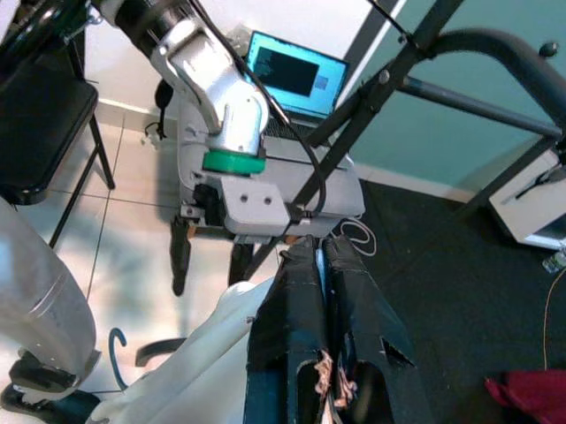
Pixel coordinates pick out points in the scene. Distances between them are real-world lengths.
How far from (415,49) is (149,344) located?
2.665ft

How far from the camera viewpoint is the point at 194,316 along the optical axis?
99.6 centimetres

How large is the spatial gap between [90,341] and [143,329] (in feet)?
1.479

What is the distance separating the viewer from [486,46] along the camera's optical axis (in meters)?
0.259

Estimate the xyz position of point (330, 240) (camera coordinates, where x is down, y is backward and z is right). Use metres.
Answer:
(0.010, -0.107, 0.014)

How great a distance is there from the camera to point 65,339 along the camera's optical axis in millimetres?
435

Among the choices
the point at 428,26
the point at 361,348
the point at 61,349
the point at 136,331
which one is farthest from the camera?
the point at 136,331

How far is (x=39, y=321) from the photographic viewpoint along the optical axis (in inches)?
15.19

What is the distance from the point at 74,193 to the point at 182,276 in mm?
713

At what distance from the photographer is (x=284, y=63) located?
1.034 meters

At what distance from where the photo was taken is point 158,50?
0.952 feet

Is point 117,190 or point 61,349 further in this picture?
point 117,190

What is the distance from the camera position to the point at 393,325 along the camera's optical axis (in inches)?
2.81

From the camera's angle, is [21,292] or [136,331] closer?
[21,292]

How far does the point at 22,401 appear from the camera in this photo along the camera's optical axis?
0.712 meters

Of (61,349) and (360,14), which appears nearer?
(61,349)

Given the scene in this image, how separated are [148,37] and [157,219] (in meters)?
0.919

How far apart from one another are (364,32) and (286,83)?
0.352m

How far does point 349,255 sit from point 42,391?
59.3 centimetres

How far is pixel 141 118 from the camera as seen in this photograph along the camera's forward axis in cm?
132.0

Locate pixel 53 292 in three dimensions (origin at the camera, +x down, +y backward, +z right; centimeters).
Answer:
(9.4, -39.1, -25.4)

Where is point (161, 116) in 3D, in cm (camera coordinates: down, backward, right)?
(-30.4, -117.4, -40.4)

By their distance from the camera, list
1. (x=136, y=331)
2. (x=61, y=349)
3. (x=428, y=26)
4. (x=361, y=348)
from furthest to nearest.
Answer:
(x=136, y=331) > (x=61, y=349) > (x=428, y=26) > (x=361, y=348)
